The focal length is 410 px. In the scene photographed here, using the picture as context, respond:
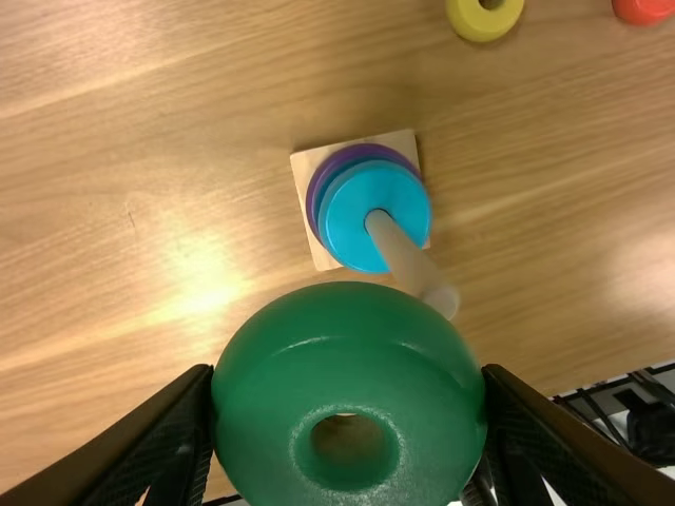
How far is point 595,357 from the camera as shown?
1.169 feet

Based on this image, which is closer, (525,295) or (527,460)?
(527,460)

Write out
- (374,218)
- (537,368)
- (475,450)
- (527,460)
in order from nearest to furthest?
(527,460), (475,450), (374,218), (537,368)

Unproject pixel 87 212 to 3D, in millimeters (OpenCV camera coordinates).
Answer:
(-177, -27, 285)

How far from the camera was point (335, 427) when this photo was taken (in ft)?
0.297

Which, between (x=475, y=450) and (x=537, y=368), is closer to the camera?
(x=475, y=450)

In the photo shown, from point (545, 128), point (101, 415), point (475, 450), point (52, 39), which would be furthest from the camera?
point (101, 415)

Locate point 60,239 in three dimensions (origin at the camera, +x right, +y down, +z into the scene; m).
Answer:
(-0.198, -0.008, 0.289)

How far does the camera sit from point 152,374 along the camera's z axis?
32.4 cm

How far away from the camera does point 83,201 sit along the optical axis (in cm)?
28.3

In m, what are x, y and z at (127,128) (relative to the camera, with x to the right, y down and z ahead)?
(-0.142, -0.082, 0.273)

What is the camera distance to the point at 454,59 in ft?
0.914

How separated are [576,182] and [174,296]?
315mm

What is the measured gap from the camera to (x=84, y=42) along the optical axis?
0.256 meters

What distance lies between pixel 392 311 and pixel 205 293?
255 mm

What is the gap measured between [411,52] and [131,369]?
0.313 m

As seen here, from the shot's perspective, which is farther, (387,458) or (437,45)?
(437,45)

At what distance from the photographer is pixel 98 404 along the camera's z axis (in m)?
0.327

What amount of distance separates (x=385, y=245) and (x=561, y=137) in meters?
0.206

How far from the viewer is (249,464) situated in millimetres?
81

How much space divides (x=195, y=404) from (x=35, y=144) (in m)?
0.285

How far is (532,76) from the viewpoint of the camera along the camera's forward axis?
0.286m

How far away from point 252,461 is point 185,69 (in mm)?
258
